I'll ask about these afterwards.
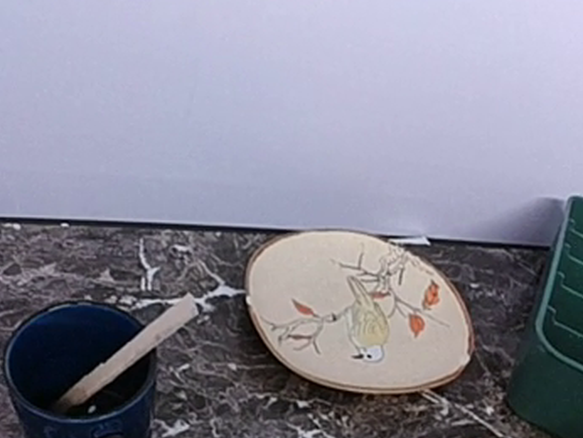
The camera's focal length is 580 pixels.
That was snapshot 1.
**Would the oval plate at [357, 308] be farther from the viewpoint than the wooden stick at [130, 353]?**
yep

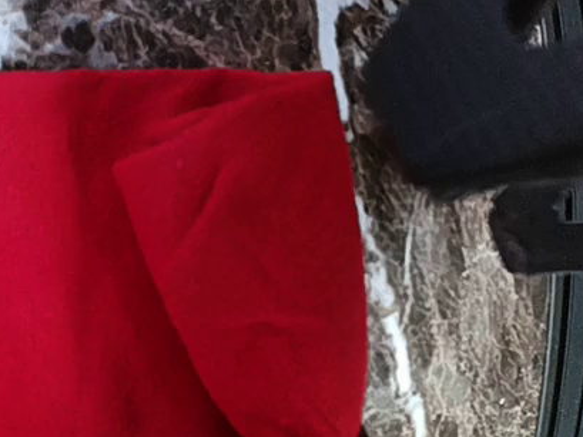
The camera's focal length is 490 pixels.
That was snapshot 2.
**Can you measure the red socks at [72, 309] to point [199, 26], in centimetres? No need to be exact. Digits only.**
6

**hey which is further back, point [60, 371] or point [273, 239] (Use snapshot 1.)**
point [273, 239]

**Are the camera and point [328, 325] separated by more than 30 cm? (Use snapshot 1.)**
yep

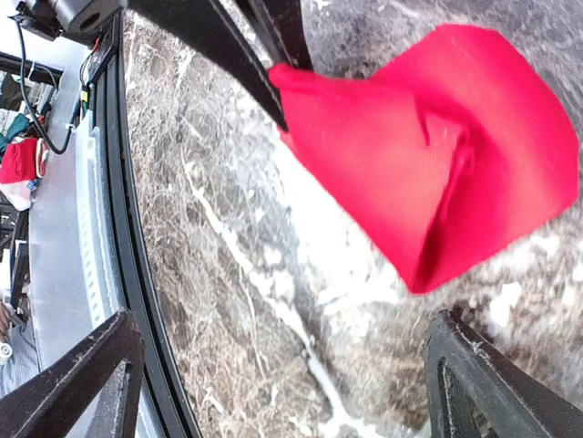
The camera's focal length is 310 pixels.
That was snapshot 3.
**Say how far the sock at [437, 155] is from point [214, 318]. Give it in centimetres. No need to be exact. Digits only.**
13

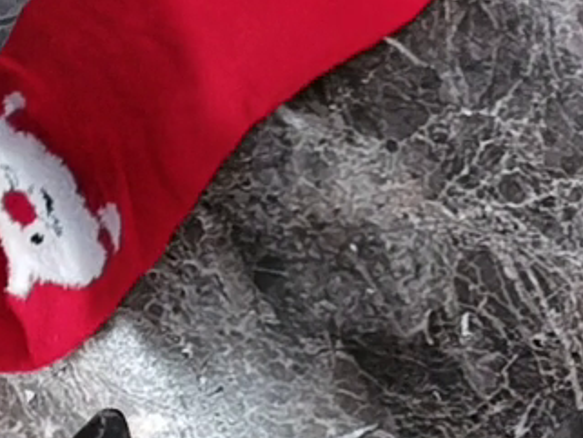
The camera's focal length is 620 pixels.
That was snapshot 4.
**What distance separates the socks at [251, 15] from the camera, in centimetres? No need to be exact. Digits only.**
16

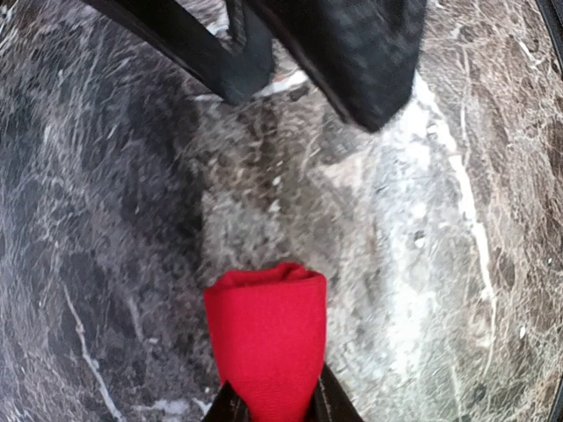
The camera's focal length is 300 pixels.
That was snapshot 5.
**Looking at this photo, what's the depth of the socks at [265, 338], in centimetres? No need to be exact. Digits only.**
7

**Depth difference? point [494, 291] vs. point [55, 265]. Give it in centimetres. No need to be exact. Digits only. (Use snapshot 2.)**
7

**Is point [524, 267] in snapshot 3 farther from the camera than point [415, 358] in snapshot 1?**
nope

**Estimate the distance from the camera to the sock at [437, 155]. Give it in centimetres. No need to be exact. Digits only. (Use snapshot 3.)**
7

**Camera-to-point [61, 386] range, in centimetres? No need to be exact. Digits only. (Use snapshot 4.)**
17

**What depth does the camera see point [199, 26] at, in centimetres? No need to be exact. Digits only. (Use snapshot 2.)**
9

